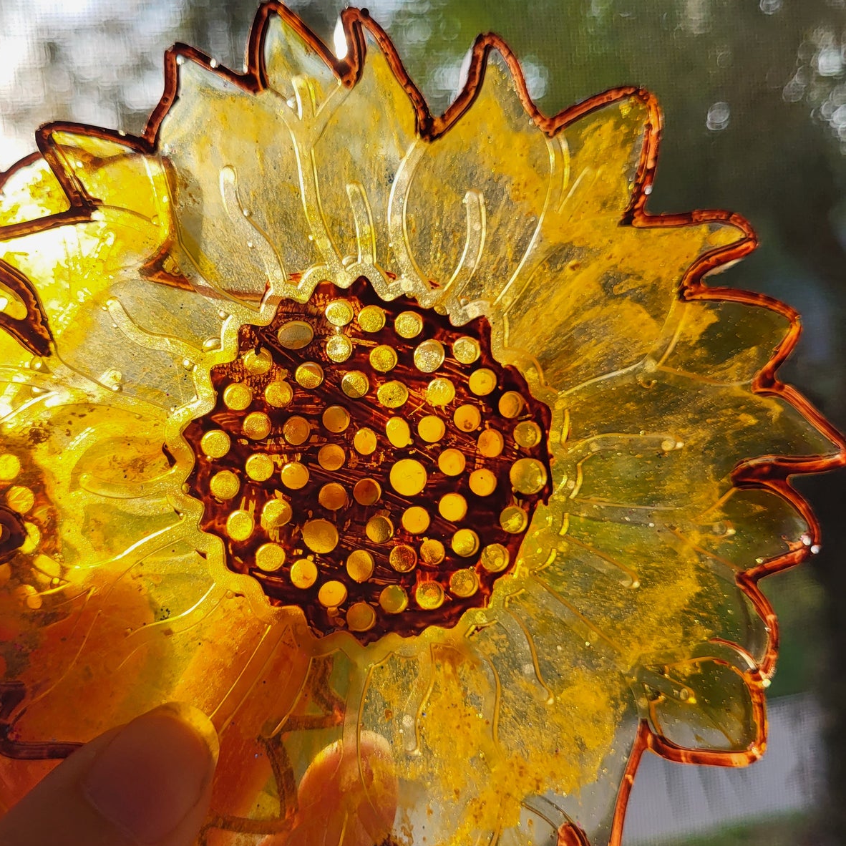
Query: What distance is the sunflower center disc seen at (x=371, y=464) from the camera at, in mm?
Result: 114 millimeters
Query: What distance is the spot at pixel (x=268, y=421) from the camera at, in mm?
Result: 112 millimeters
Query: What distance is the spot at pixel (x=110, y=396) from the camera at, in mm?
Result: 109 millimeters
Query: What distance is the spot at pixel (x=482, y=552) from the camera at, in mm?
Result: 117 millimeters
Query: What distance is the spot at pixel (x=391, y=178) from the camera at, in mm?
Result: 111 millimeters
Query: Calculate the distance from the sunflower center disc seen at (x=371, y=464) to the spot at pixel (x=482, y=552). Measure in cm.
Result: 1.6 centimeters
